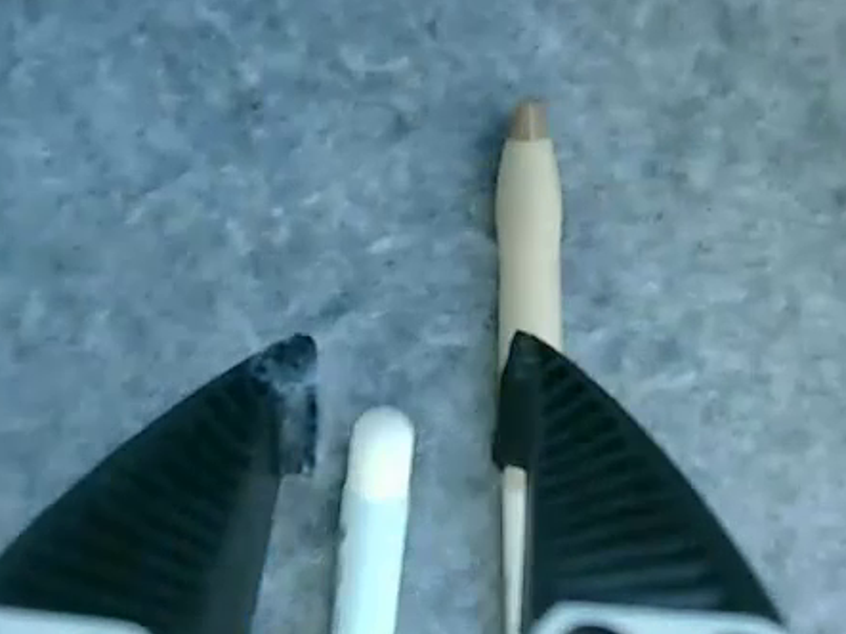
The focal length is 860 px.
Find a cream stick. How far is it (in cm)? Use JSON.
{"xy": [528, 220], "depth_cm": 15.1}
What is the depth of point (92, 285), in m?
0.155
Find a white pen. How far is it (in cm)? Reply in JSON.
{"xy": [375, 507], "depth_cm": 15.5}
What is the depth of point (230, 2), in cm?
14.4
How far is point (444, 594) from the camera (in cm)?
17.0
